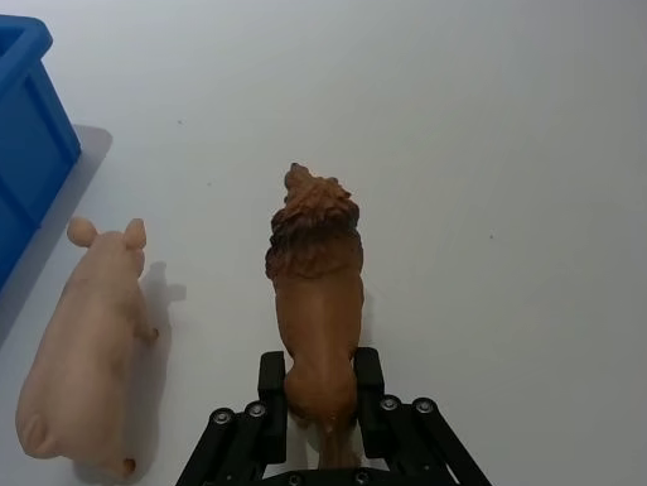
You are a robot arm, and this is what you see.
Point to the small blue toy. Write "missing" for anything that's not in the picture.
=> missing
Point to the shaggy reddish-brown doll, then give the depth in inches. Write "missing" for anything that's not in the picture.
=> (315, 283), 7 inches
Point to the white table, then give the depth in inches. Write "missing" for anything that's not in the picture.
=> (534, 126), 12 inches
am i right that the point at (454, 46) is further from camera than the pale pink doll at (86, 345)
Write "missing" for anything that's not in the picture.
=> Yes
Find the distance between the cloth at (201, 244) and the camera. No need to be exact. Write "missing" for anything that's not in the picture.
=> missing
